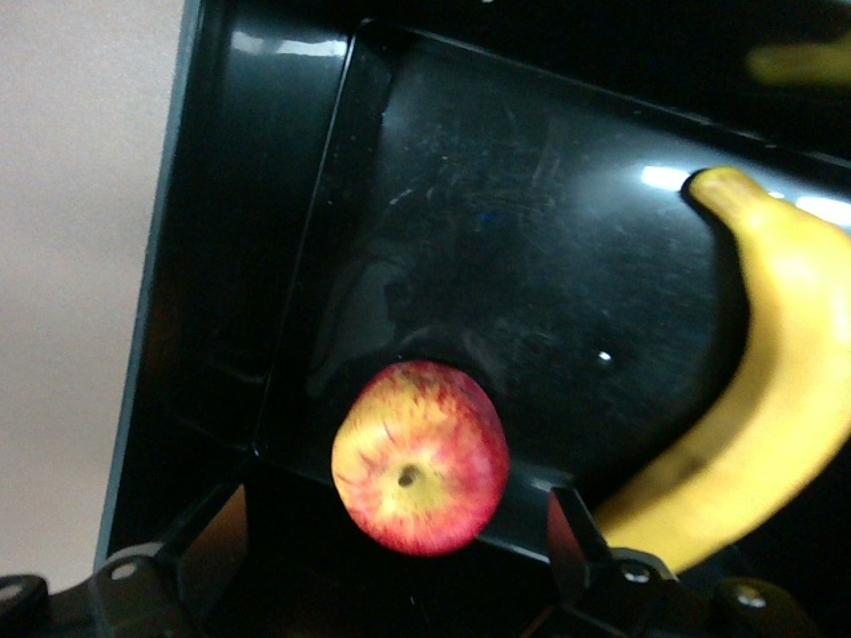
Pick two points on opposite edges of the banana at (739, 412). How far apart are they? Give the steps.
Actual size ~ 14.4 cm
Opposite edges: (698, 561), (797, 209)
Apparent size = sqrt((797 - 698)**2 + (561 - 209)**2) = 366 px
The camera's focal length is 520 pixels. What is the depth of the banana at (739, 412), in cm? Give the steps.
Distance = focal length * actual size / apparent size = 520 * 14.4 / 366 = 20.5 cm
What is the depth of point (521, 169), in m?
0.220
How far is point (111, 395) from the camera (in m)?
0.279
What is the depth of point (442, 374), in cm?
21.5
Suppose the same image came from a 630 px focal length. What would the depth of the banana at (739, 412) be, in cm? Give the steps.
Distance = focal length * actual size / apparent size = 630 * 14.4 / 366 = 24.8 cm
